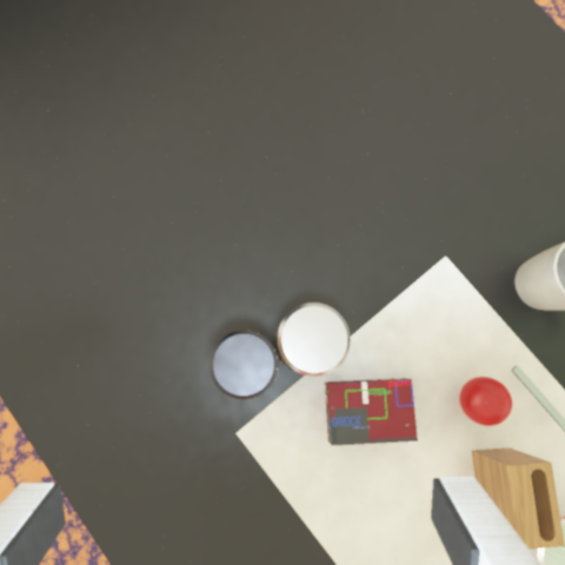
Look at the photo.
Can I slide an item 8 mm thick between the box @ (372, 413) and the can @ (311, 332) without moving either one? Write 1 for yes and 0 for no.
1

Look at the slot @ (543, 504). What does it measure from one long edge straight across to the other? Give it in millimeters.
16

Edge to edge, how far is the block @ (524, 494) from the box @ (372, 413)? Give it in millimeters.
77

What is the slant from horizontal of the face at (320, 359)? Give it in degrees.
0

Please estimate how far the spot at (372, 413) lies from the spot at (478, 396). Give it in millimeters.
120

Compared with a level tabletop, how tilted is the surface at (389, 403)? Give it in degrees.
0

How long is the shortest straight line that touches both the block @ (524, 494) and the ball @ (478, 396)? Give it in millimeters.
32

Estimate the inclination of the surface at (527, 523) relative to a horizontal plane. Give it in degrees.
0

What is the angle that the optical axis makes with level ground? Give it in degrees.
79

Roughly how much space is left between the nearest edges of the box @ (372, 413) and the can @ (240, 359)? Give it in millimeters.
65

